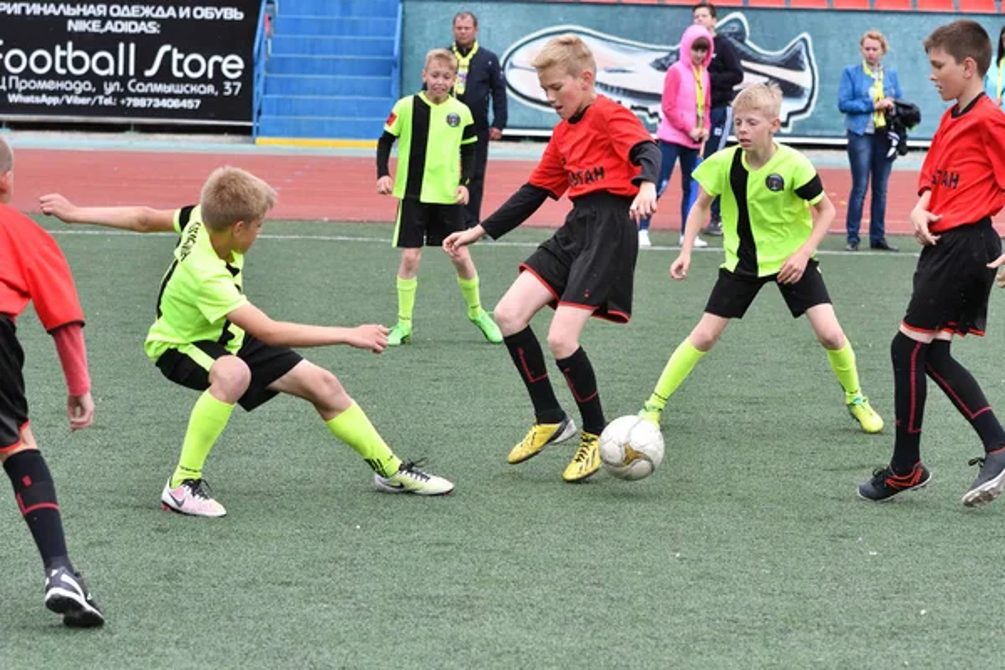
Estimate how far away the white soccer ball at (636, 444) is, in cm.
1196.5
